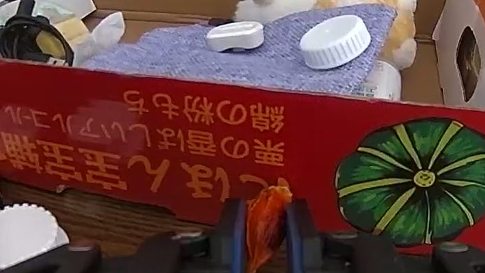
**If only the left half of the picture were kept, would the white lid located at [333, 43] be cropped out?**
Yes.

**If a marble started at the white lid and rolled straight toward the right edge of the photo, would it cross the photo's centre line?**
No.

